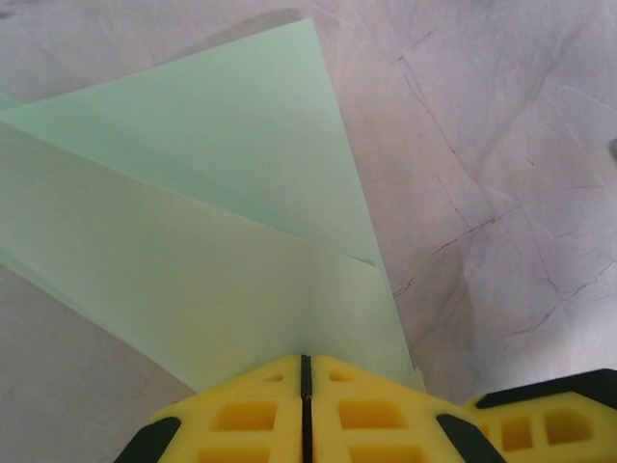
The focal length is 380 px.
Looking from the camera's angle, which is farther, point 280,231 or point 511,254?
point 511,254

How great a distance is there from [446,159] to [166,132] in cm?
7.3

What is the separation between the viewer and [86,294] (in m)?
0.069

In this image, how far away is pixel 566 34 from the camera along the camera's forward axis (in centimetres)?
11.6

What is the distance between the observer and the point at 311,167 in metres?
0.085

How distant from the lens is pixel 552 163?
125 millimetres

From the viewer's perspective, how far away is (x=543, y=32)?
11.1 centimetres

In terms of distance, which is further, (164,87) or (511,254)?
(511,254)

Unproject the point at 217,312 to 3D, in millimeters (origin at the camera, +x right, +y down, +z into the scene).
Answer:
(-18, 17, 81)

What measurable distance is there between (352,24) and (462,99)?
0.127 ft

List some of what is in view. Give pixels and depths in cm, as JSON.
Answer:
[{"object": "table", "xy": [501, 146], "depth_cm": 11.2}, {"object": "green paper", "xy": [193, 222], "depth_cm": 7.6}]

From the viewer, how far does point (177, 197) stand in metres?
0.074

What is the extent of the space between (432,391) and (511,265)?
0.049 metres

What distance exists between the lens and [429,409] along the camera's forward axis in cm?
6.4

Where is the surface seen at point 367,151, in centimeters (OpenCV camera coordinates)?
(1.6, -2.0, 9.1)

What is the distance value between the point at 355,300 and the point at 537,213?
76 mm

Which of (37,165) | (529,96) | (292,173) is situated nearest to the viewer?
(37,165)

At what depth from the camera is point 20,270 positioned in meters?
0.064
